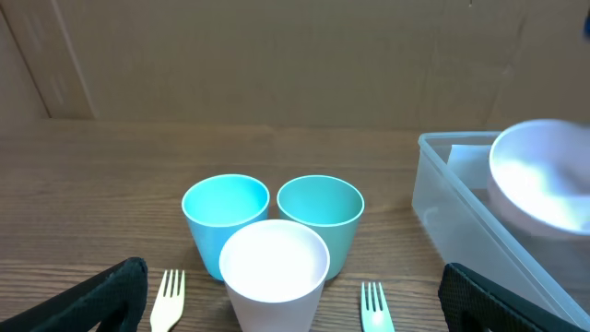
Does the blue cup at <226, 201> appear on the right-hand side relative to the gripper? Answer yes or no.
No

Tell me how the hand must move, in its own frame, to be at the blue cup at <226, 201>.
Using the gripper's own axes, the move from the fingertips to the blue cup at <226, 201> is 0.070 metres to the left, 0.092 metres down and 0.185 metres forward.

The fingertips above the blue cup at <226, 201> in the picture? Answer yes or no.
No.

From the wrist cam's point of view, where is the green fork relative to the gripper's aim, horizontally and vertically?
Centering the claw on the green fork means moving it 0.069 metres to the right and 0.158 metres down.

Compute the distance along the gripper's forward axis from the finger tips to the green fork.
The approach-axis offset between the TCP and the green fork is 0.103 metres.

